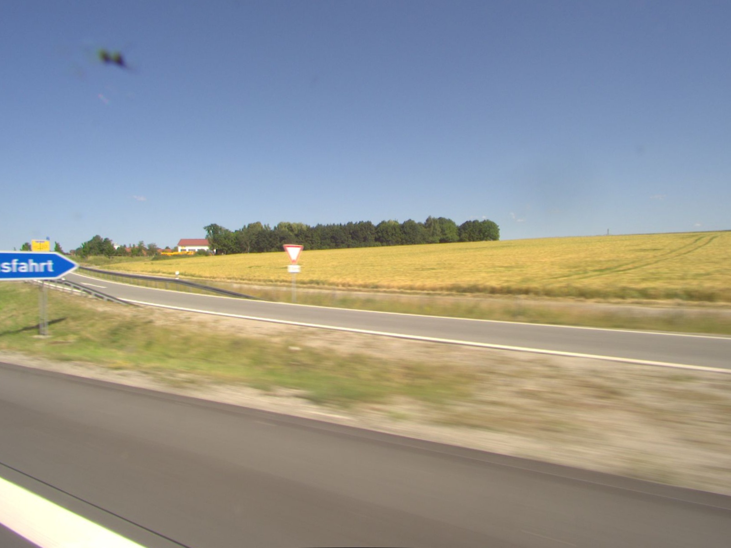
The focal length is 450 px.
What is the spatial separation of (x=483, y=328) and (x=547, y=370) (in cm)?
560

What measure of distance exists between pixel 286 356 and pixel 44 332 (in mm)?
11987

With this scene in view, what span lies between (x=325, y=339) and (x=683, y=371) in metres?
6.72

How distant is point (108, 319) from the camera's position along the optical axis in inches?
651

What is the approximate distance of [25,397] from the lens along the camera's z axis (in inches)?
235

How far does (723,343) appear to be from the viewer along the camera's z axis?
10235 mm

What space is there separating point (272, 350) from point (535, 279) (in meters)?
30.6

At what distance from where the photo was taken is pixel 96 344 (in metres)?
13.4

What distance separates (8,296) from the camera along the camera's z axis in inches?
991

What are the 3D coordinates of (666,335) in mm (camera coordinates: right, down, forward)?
(7670, 1511, 11601)

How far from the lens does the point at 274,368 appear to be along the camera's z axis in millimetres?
8771

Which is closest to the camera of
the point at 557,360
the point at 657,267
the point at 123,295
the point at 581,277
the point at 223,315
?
the point at 557,360

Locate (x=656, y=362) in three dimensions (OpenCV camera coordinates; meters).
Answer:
(4.84, 1.43, 7.57)

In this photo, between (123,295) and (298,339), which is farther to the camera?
(123,295)

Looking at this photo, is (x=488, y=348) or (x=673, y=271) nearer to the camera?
(x=488, y=348)

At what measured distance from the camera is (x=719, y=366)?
24.2ft

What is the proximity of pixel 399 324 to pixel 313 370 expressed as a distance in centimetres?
504

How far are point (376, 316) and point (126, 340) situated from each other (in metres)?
8.14

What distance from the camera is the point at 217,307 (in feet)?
60.3

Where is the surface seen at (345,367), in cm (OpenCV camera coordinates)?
(-39, 174, 866)

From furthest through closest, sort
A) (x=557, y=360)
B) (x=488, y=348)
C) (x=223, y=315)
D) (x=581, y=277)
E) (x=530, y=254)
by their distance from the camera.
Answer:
(x=530, y=254)
(x=581, y=277)
(x=223, y=315)
(x=488, y=348)
(x=557, y=360)

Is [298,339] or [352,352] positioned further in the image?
[298,339]

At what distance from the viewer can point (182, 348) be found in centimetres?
1177
